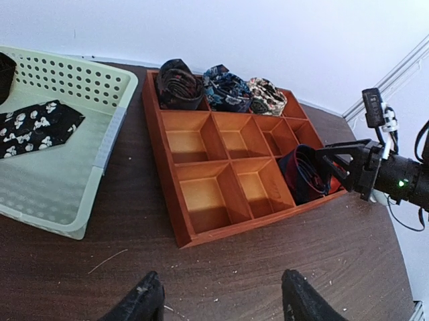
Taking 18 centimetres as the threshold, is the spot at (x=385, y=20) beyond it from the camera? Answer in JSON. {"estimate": true}
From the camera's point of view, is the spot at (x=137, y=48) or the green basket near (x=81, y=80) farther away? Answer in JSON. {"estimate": "spot at (x=137, y=48)"}
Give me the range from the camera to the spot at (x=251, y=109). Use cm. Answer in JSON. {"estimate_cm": 39.9}
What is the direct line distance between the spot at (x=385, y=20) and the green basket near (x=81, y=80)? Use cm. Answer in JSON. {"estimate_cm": 70.4}
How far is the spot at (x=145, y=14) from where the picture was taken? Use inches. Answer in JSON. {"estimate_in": 13.2}
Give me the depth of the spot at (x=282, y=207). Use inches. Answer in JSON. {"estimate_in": 13.2}
